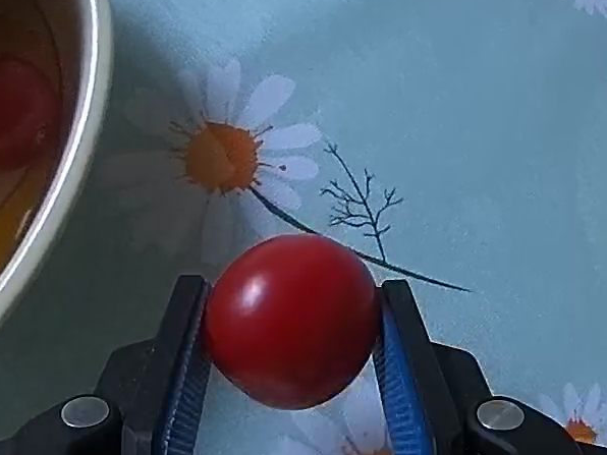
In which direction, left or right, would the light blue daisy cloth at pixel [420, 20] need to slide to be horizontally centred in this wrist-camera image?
left

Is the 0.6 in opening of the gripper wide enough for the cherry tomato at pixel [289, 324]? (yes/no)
no

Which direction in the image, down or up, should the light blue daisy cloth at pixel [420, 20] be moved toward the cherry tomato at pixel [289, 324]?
down

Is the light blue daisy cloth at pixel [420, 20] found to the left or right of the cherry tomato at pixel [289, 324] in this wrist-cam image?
right

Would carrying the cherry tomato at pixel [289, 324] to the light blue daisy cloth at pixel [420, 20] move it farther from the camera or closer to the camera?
farther

